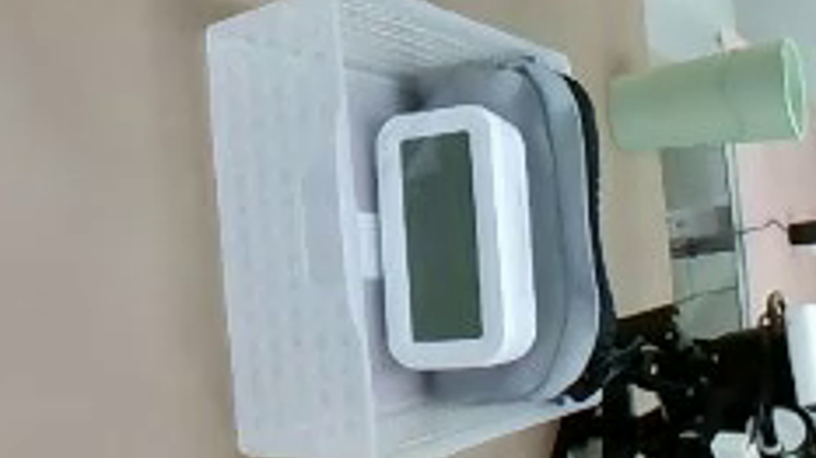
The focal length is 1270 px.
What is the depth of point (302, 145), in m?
0.528
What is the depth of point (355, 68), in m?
0.666
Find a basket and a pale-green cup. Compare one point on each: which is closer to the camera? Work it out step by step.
Basket: at (306, 246), depth ≈ 52.5 cm
Pale-green cup: at (712, 92), depth ≈ 101.6 cm
Depths: 52.5 < 101.6
Answer: basket
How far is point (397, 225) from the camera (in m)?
0.681
